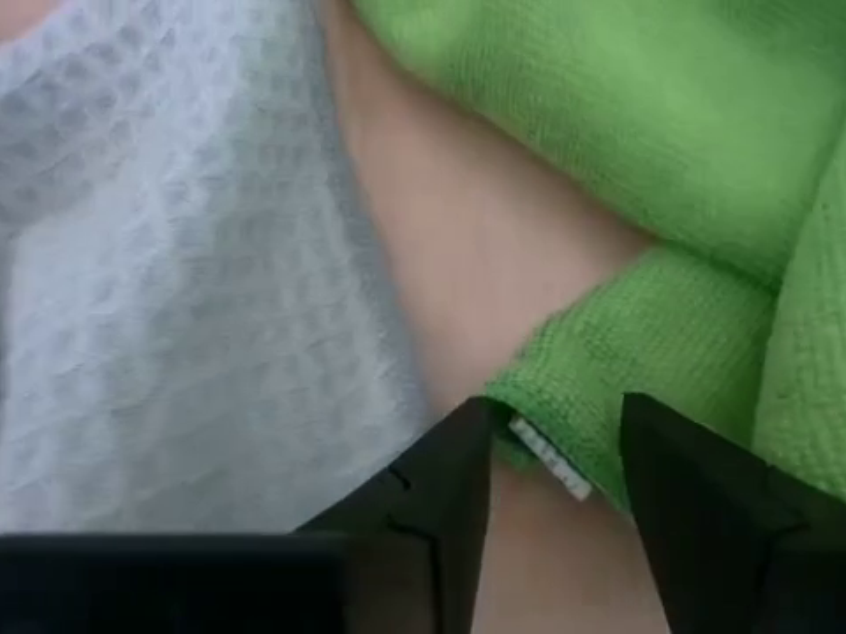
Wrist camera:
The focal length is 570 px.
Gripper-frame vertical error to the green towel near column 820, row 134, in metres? It's 0.05 metres up in the gripper's frame.
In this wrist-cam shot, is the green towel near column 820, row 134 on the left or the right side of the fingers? The answer is right.
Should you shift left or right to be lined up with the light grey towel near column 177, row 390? That's left.
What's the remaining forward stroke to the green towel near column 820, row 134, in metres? Roughly 0.03 metres ahead of the tips.
